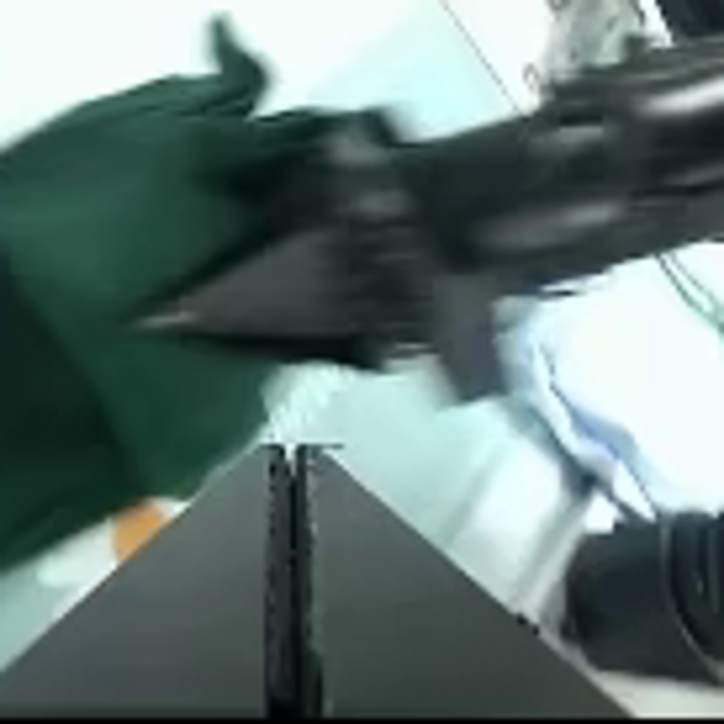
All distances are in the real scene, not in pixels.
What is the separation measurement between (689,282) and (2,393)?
62.7 cm

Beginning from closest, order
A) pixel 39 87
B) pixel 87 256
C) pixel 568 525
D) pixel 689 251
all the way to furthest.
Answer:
pixel 87 256 < pixel 39 87 < pixel 568 525 < pixel 689 251

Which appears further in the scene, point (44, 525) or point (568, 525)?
point (568, 525)

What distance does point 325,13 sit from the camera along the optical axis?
2.657 feet

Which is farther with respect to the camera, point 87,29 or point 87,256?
point 87,29

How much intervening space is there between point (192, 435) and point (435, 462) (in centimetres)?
21.1

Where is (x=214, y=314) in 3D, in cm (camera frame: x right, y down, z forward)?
(-5.4, -1.7, 45.8)

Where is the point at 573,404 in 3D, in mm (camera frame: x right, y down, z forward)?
(135, 27, 819)

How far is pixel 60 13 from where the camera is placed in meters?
0.655

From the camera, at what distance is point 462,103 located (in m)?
0.882

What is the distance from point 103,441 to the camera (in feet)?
1.902

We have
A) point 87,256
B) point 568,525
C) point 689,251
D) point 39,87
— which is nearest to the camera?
point 87,256

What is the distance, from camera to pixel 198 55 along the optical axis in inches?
28.21

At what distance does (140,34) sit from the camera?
69.0 centimetres

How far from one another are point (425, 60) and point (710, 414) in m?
0.321

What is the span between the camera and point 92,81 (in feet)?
2.149

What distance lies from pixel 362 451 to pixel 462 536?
8.4 cm

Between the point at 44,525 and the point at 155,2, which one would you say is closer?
the point at 44,525

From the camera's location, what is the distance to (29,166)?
552 millimetres

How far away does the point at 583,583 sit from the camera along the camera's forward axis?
76.0 centimetres

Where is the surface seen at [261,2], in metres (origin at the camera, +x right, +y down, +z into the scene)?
(-0.062, -0.221, 0.770)

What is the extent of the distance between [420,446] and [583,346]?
0.558ft
